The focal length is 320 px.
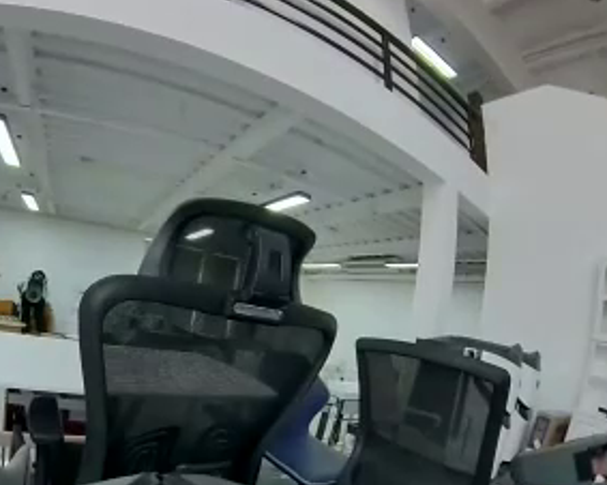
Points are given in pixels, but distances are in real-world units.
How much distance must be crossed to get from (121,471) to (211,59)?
2.06 meters

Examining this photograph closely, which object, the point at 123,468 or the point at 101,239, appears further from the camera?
the point at 101,239

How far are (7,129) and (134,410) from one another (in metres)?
3.10

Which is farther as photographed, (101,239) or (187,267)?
(101,239)

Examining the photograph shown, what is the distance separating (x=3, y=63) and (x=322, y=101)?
7.925 ft

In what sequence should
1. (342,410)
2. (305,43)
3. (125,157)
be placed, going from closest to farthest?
1. (305,43)
2. (342,410)
3. (125,157)

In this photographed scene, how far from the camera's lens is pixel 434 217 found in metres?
3.23

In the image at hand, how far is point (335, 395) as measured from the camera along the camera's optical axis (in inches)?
98.44

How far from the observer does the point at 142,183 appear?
428.6cm

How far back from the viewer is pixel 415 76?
348.0 centimetres

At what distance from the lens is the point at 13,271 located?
11.056 ft

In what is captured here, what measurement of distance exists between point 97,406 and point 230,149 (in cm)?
320.8

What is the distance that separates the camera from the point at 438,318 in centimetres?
292.4

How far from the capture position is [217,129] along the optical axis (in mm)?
3109

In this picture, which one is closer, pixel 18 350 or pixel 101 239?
pixel 18 350

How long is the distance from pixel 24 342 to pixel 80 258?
3970 mm

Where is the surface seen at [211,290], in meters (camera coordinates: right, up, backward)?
(-0.139, -0.073, -0.492)

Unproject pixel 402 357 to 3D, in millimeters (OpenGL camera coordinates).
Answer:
(306, -321, -980)

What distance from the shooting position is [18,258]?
3440 mm

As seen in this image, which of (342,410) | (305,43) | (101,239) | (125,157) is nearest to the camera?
(305,43)

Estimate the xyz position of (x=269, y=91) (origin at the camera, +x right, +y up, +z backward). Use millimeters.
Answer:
(-168, 982, -2146)

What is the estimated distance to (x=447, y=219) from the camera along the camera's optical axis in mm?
3188

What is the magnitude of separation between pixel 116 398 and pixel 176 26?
1959 millimetres
